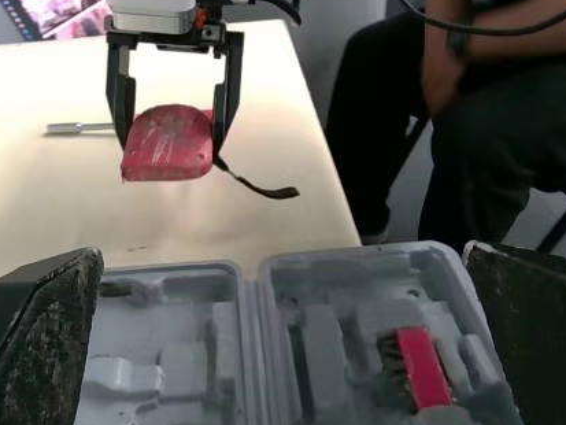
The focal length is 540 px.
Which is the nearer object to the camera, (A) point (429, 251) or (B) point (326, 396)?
(B) point (326, 396)

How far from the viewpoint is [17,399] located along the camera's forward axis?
0.062 meters

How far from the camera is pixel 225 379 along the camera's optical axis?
264 mm

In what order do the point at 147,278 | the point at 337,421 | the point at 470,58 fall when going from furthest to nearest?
the point at 470,58
the point at 147,278
the point at 337,421

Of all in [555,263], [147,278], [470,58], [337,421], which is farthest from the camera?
[470,58]

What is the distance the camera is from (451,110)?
0.817m

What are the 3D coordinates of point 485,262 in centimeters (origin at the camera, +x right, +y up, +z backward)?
(3.7, -0.9, -10.3)

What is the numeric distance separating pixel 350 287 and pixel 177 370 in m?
0.110

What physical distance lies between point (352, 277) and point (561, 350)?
250mm

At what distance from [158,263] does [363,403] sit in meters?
0.159

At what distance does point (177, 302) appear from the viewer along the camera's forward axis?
314 millimetres

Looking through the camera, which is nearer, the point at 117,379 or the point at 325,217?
the point at 117,379

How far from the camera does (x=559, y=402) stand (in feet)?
0.259

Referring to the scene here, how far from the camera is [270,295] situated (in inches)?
11.99

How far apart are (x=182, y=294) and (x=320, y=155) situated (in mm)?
183

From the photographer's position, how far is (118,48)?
29.9 cm

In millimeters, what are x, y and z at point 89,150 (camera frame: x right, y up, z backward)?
(-172, 56, -468)

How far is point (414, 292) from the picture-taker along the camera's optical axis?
1.032 ft

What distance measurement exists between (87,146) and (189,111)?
0.180 m

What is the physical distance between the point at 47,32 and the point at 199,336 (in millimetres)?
827

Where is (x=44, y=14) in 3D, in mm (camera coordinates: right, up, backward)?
(-423, 353, -923)

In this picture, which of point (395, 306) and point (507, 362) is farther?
point (395, 306)

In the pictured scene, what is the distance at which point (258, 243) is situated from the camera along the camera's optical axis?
1.192 feet
